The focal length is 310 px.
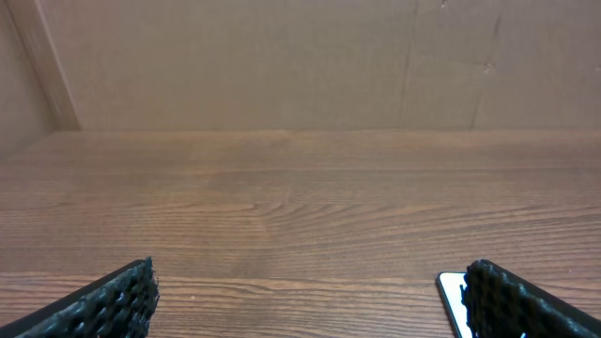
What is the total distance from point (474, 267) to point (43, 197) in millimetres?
537

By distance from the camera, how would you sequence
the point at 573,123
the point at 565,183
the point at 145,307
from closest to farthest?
the point at 145,307, the point at 565,183, the point at 573,123

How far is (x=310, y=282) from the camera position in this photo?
0.965 ft

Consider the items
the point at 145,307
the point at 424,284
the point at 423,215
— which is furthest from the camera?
the point at 423,215

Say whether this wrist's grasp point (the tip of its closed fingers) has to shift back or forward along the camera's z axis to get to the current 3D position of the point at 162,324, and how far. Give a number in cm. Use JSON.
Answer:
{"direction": "forward", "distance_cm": 16.3}

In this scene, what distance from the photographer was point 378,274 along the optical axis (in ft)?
0.987

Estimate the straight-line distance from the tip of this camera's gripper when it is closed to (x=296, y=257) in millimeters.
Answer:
234

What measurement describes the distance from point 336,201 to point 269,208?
9.0cm

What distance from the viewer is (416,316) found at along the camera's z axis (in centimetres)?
26.0

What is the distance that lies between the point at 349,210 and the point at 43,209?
0.404 m

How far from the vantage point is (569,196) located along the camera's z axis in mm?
404

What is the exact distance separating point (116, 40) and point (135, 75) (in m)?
0.065

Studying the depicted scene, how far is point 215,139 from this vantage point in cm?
58.2

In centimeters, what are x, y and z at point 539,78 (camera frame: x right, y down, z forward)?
(43.8, -16.9, 55.7)

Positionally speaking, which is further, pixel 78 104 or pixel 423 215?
pixel 78 104

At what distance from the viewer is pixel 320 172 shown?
0.471m

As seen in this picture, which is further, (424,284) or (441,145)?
(441,145)

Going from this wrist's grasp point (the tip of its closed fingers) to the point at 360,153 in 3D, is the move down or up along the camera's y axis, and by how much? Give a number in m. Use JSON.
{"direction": "up", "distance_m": 0.062}

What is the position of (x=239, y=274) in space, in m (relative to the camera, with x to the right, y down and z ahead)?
(-0.062, 0.104, 0.303)

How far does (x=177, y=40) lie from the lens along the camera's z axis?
0.549 m

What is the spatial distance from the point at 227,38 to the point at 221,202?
31.0 centimetres

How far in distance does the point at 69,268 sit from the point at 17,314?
0.051 meters

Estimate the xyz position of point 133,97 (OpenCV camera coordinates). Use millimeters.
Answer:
(-335, -145, 602)

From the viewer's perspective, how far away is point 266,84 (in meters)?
0.581

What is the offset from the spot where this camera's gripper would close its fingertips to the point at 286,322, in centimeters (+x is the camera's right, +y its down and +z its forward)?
(-1.2, 9.6, 16.4)

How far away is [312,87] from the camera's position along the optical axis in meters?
0.580

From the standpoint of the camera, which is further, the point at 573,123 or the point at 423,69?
the point at 573,123
